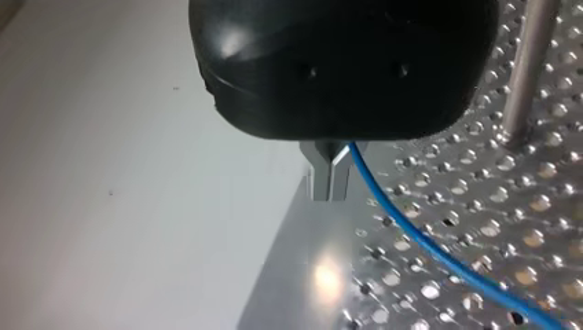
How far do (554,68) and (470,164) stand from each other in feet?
0.270

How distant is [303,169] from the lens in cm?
27.3

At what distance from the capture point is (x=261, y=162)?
11.35 inches

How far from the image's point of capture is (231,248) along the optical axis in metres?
0.263

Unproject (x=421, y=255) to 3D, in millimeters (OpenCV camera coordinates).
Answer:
(65, 40, 219)

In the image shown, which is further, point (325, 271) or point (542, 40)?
point (325, 271)

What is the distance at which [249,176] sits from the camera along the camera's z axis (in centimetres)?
28.7

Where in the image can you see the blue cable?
(426,249)

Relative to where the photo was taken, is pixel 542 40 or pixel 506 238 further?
pixel 506 238

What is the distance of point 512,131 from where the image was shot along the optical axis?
0.232 meters

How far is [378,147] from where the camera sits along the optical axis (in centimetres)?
25.8

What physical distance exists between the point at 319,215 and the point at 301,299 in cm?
5.0

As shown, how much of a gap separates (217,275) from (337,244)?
78 millimetres

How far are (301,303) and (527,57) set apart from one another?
161mm

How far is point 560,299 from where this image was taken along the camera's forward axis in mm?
190

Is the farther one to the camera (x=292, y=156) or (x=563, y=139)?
(x=292, y=156)

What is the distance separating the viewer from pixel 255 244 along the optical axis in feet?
0.845

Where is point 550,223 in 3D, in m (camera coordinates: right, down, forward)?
(0.126, 0.022, 0.207)
